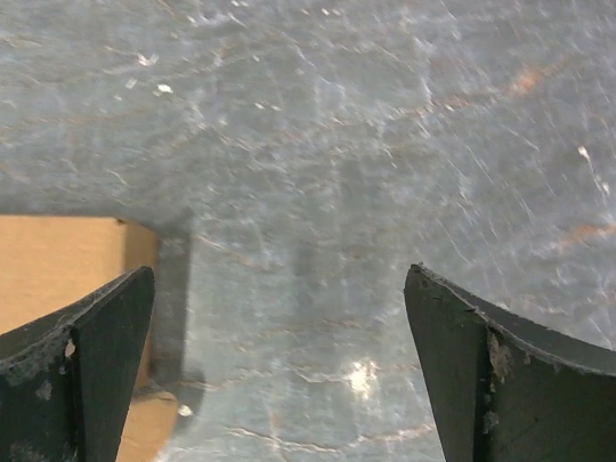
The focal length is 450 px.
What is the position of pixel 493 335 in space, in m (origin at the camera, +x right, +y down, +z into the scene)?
(0.038, 0.021, 0.092)

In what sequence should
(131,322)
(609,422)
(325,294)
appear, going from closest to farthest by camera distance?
(609,422) < (131,322) < (325,294)

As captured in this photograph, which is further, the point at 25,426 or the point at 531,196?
the point at 531,196

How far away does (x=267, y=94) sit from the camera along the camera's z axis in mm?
285

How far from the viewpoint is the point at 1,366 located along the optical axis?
7.1cm

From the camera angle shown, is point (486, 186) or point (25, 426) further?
point (486, 186)

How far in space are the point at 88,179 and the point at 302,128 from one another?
0.14 metres

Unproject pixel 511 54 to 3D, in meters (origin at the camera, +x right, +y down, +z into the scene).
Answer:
(0.130, -0.113, 0.287)

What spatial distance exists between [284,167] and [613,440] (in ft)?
0.77

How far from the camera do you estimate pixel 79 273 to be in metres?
0.22

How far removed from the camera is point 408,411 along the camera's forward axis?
263mm

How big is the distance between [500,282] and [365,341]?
0.287 ft

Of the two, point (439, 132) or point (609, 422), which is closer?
point (609, 422)

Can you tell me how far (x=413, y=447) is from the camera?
26.0cm

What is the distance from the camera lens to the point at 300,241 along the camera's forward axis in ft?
0.90

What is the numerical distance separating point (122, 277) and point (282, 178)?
160mm

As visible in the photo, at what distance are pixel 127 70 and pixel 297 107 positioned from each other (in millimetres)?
117

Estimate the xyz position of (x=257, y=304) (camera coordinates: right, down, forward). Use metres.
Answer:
(-0.031, 0.044, 0.270)

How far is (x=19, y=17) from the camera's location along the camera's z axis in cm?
29.3

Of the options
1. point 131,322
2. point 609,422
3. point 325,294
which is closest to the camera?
point 609,422

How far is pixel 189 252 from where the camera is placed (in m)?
0.27

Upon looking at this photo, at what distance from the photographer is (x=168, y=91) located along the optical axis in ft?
0.94

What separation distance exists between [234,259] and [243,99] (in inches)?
4.05
